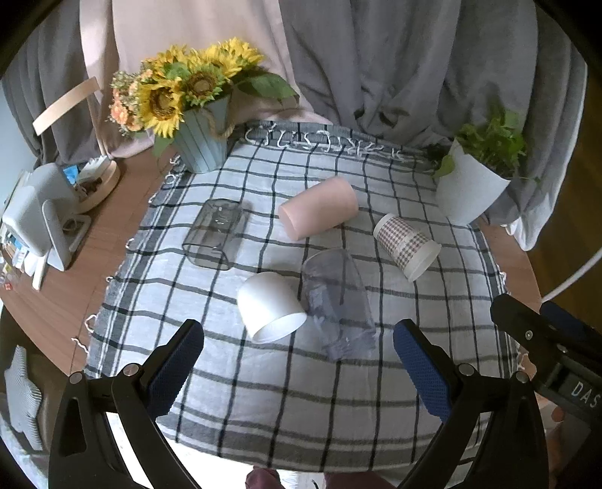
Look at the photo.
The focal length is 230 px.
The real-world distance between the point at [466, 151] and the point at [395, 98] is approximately 18.6cm.
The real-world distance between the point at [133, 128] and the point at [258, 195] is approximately 25.9cm.
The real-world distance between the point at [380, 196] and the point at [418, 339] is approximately 38.7cm.
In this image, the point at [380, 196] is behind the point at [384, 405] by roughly 19.6cm.
